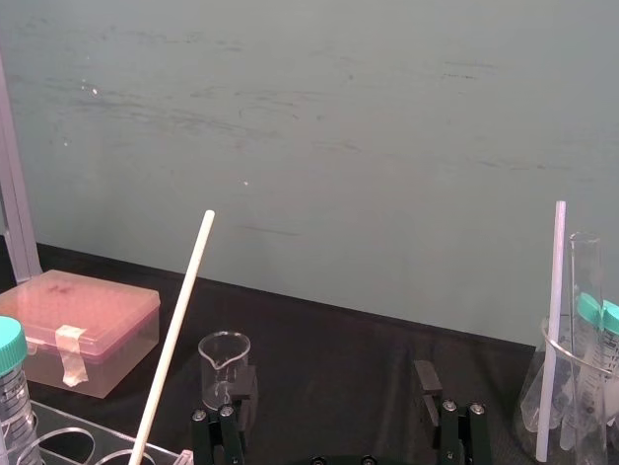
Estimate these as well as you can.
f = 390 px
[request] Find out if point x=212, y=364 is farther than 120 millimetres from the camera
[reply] yep
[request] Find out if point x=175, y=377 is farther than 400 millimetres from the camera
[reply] nope
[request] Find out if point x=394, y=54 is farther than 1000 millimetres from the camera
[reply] nope
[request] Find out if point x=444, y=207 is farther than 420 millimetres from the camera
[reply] yep
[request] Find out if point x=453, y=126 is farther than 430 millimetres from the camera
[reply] yep
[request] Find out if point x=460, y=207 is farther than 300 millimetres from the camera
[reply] yep
